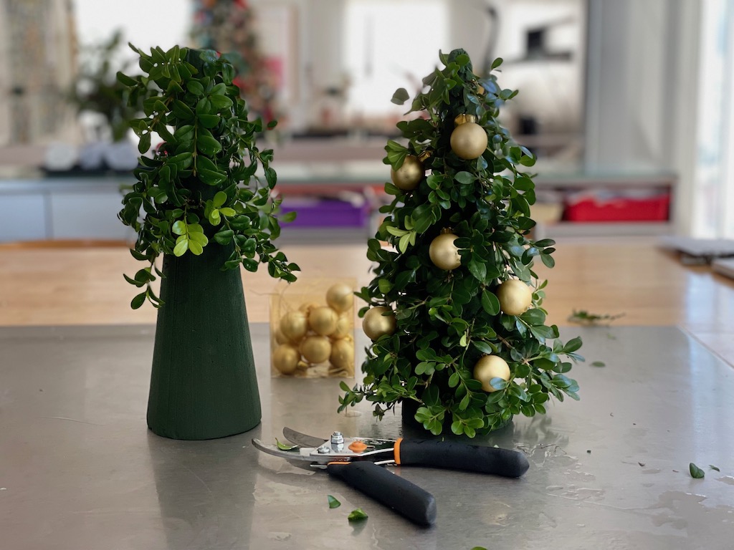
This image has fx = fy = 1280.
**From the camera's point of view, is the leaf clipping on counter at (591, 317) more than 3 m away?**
No.

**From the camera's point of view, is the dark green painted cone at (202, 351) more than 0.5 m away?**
Yes.

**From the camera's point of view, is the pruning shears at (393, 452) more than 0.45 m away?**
Yes.

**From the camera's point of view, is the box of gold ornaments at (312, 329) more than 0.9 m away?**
Yes.

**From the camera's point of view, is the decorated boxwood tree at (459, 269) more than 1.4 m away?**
No.

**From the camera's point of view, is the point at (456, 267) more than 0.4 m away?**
Yes.

